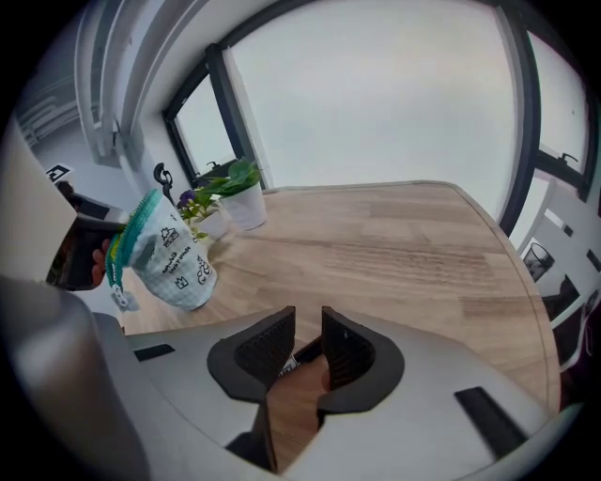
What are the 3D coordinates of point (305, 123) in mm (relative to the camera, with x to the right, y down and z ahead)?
(8, -653, 668)

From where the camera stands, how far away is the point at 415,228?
20.2cm

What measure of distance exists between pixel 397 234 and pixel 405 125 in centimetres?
69.4

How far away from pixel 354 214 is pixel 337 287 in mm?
171

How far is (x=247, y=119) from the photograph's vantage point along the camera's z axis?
2.448 feet

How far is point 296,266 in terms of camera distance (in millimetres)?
209

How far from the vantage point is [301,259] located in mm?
217

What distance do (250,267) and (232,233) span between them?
0.17m

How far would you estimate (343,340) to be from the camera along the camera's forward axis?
7.5 cm

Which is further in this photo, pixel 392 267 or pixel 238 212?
pixel 238 212

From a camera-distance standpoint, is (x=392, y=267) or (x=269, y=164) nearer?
(x=392, y=267)

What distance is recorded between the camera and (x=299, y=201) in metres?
0.41

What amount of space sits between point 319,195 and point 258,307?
342 mm

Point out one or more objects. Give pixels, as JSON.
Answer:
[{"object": "pouch", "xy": [171, 256]}, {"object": "pen", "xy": [297, 355]}]

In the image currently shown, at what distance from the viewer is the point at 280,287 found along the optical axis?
18.5cm

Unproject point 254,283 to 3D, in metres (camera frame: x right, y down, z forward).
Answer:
(-0.076, 0.067, 0.203)

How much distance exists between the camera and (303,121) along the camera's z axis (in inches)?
26.15

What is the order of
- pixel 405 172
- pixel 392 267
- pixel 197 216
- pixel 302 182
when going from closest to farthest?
1. pixel 392 267
2. pixel 197 216
3. pixel 405 172
4. pixel 302 182
